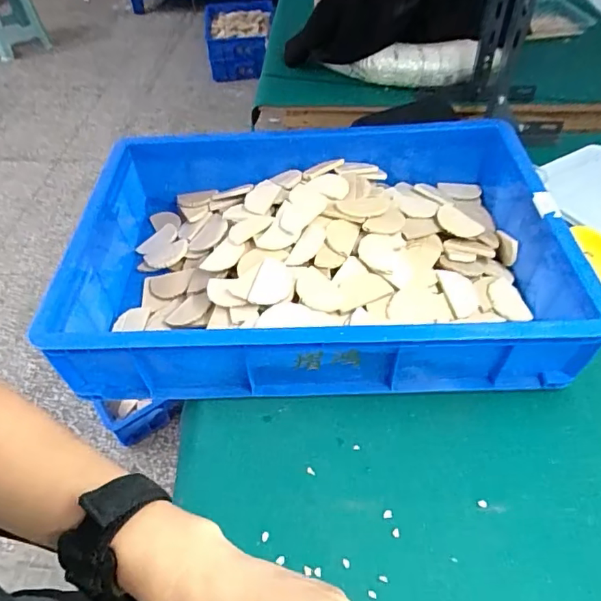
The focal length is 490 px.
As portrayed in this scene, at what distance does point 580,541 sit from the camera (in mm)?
466

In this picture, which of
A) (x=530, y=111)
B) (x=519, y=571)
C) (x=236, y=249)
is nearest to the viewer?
(x=519, y=571)

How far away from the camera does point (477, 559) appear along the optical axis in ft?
1.498

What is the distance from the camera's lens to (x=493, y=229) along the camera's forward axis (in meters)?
0.760

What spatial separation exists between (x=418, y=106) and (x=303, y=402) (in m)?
0.875

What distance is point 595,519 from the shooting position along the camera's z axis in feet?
1.577

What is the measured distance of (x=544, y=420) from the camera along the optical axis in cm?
55.2

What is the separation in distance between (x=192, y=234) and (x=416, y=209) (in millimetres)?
339

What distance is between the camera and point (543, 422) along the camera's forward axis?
21.67 inches

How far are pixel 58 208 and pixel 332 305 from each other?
1924 mm

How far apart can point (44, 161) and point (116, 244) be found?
2040mm

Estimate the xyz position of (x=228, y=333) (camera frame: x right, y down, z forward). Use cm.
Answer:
(-7.4, 3.4, 49.9)

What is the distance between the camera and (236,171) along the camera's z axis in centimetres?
80.1

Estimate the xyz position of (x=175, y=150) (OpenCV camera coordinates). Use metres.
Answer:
(-0.198, -0.235, 0.783)

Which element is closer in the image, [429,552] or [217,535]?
[217,535]

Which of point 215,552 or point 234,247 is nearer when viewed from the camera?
point 215,552

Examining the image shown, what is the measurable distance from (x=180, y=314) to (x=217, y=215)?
217 mm

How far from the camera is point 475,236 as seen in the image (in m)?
0.703

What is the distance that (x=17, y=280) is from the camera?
1.830 m

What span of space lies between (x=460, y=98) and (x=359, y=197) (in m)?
0.620

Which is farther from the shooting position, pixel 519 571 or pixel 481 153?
pixel 481 153

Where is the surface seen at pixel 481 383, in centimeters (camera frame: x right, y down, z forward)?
(21.2, 9.8, 57.5)

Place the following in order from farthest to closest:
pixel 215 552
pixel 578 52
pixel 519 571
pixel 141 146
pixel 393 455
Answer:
1. pixel 578 52
2. pixel 141 146
3. pixel 393 455
4. pixel 519 571
5. pixel 215 552
